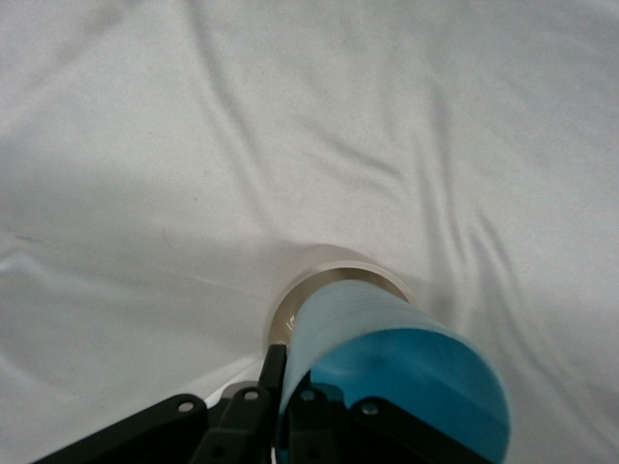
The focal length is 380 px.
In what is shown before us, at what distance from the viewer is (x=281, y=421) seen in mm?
114

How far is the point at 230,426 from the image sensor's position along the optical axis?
0.10 metres

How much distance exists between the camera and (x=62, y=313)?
0.930 ft

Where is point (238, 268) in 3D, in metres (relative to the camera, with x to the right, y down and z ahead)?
(-0.057, 0.025, 0.289)

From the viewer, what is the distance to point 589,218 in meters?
0.30

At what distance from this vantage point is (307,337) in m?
0.14

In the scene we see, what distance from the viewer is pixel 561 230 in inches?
11.85

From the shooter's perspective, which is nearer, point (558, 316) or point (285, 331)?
point (285, 331)

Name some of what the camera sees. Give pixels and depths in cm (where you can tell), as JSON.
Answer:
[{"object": "blue cup", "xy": [387, 371], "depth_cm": 19.2}, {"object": "mug", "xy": [335, 280]}]

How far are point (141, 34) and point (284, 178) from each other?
0.470ft

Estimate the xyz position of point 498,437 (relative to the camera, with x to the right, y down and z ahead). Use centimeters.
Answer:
(6.7, 7.3, 13.5)

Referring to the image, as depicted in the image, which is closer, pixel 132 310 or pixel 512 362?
pixel 132 310

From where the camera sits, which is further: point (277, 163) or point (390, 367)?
point (277, 163)

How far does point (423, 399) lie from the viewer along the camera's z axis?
0.17 m

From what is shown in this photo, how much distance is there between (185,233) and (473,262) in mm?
227

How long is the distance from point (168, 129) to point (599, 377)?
0.41 meters

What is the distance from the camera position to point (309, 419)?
0.10 m

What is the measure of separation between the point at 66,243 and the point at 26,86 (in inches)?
4.47
